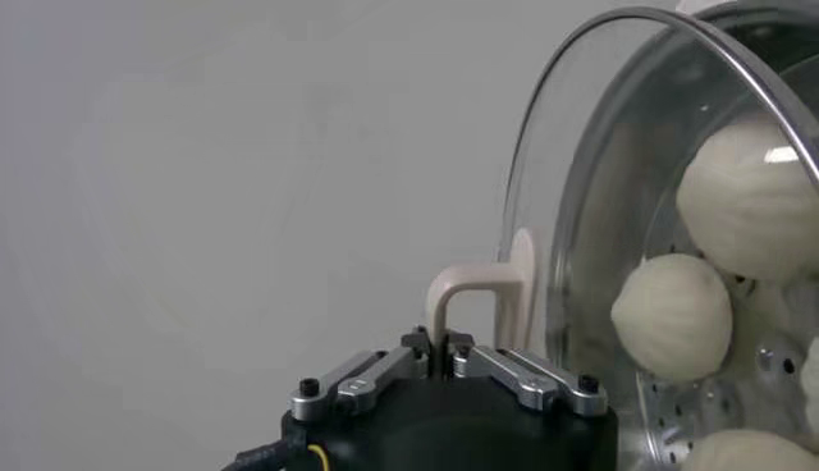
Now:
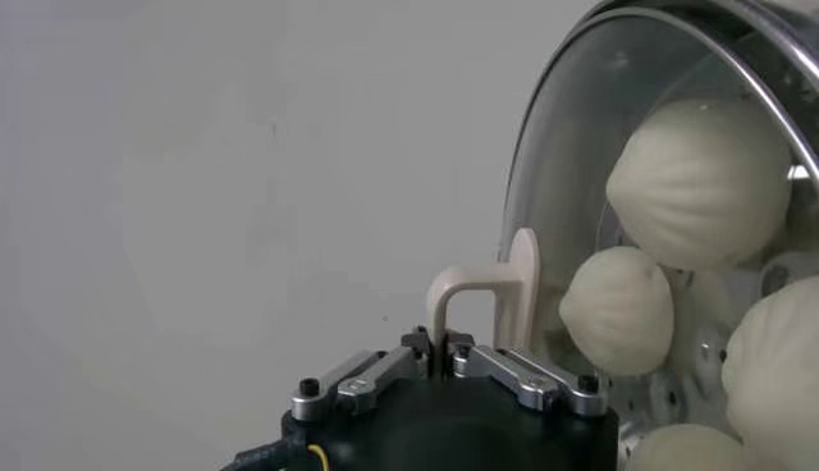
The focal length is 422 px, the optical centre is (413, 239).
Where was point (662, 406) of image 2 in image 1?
[714, 411]
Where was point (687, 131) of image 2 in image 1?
[770, 142]
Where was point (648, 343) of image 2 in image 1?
[704, 349]
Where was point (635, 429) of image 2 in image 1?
[683, 434]
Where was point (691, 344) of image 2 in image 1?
[751, 352]
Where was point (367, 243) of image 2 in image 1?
[407, 237]
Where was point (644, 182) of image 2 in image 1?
[719, 190]
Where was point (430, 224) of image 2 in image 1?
[470, 222]
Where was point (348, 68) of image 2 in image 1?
[400, 64]
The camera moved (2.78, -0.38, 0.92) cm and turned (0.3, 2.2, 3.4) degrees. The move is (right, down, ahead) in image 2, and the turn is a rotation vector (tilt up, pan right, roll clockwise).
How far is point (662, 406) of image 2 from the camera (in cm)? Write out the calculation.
Same point in image 1: (714, 411)
Lens distortion: small
Without the rotation = (714, 411) rotated by (-0.3, -2.2, -3.4) degrees = (700, 392)
Parallax in x = 700 - 662 = 38 px
Pixels from centre = 700 - 413 = 287 px
Depth = (focal length * move right - pixels from centre * move ahead) / parallax = (422 * 2.78 - 287 * 0.92) / 38 = (1173.16 - 264.04) / 38 = 909.12 / 38 = 23.9 cm
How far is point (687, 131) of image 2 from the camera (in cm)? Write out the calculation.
Same point in image 1: (770, 142)
Lens distortion: small
Without the rotation = (770, 142) rotated by (-0.3, -2.2, -3.4) degrees = (737, 127)
Parallax in x = 737 - 687 = 50 px
Pixels from centre = 737 - 413 = 324 px
Depth = (focal length * move right - pixels from centre * move ahead) / parallax = (422 * 2.78 - 324 * 0.92) / 50 = (1173.16 - 298.08) / 50 = 875.08 / 50 = 17.5 cm
